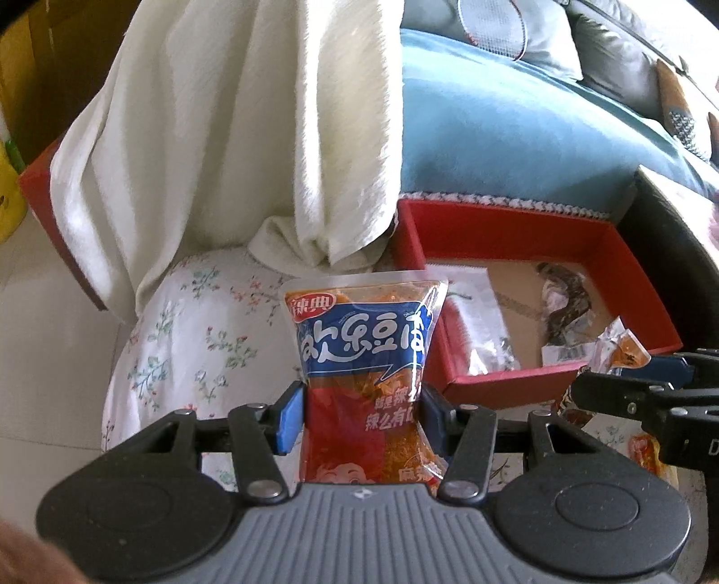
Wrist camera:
The estimated depth of point (267, 209) from the camera is 0.30 meters.
Between point (343, 347) and point (99, 320), the distance is 0.98 meters.
Point (209, 150) has a depth from the camera of 0.24 meters.
Of the two, point (171, 396) and point (403, 307), the farther is point (171, 396).
In camera coordinates, point (343, 347) has a depth of 0.14 meters.
Judging by eye, point (99, 320) is 0.76 meters from the camera.
The camera is separated from point (285, 46) by 0.16 meters.
A straight line from point (209, 150) to point (171, 396) would be 0.20 meters long.
